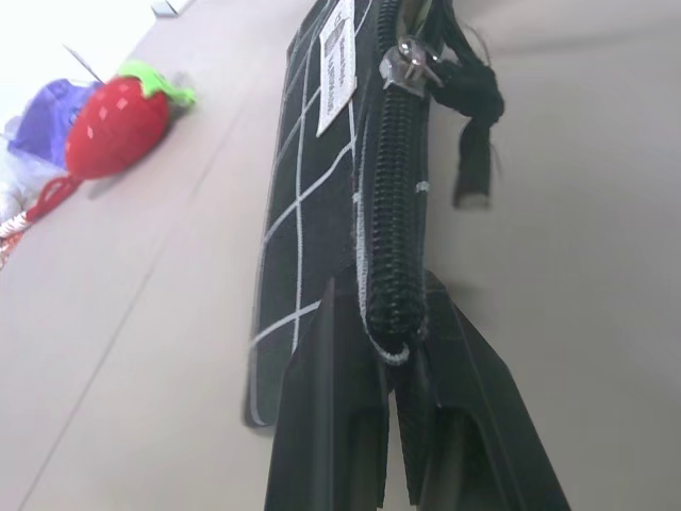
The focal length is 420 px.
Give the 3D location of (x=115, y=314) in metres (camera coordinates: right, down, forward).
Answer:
(-0.131, 0.036, 0.246)

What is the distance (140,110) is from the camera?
0.32 meters

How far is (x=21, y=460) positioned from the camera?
218mm

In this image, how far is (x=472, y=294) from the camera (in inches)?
5.12

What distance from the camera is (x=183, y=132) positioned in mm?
337

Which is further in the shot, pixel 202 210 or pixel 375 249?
pixel 202 210

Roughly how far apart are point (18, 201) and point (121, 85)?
235 millimetres

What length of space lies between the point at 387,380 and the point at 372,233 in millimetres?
23

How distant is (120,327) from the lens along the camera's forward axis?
0.23 m

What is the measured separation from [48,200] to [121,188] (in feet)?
0.41

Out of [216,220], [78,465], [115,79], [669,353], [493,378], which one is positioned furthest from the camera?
[115,79]

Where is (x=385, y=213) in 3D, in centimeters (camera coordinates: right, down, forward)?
(0.8, -0.7, 7.0)

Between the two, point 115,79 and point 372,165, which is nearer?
point 372,165

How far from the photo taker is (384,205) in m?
0.07

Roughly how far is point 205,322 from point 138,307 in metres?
0.06

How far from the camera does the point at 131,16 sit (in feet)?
2.00

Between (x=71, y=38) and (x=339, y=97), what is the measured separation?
1.962 feet

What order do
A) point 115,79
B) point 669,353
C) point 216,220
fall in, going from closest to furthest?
1. point 669,353
2. point 216,220
3. point 115,79

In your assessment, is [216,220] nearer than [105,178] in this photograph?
Yes

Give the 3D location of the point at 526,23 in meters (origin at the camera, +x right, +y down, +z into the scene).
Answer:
(0.084, -0.103, 0.185)

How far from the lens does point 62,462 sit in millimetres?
199

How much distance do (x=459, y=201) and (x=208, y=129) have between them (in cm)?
23.2

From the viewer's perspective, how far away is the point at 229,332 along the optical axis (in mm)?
183
